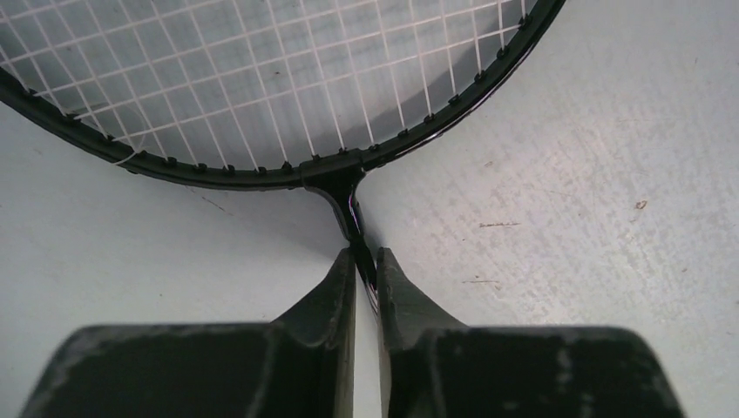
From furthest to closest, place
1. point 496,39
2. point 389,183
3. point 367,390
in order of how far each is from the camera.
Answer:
point 367,390 > point 389,183 > point 496,39

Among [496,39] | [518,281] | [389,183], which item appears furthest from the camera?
[518,281]

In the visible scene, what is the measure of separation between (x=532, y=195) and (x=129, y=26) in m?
0.144

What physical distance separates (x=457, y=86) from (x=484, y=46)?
0.014 m

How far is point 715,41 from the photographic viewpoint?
0.118 m

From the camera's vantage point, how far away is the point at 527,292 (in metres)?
0.166

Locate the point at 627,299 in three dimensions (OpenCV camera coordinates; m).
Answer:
(0.118, 0.041, 0.172)

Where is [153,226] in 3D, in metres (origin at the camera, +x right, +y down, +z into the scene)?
(-0.082, 0.006, 0.140)

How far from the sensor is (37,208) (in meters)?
0.134

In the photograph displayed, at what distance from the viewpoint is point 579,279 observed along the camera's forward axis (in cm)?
16.4

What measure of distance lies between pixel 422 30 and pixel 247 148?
0.068m

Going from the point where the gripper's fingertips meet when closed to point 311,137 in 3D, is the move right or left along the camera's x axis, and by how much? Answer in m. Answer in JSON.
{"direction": "left", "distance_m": 0.019}

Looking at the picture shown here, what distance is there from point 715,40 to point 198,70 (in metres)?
0.163

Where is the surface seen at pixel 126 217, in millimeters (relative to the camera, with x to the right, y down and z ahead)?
(-90, 3, 137)

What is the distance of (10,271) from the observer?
0.478 feet

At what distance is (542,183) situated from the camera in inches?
5.50

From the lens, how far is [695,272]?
166 millimetres

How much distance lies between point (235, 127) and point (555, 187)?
0.117 metres

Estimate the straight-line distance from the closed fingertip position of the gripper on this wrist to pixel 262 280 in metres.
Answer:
0.045

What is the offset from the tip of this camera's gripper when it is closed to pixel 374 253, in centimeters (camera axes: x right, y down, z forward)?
(0.3, 0.0, 0.2)

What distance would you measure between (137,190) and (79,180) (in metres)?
0.019

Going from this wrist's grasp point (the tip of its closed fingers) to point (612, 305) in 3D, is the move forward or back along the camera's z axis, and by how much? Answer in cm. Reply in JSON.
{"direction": "forward", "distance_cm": 2.3}

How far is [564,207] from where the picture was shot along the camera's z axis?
145mm

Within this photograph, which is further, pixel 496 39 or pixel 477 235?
pixel 477 235

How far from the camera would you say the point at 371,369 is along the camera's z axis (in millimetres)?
185

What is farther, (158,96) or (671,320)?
(671,320)
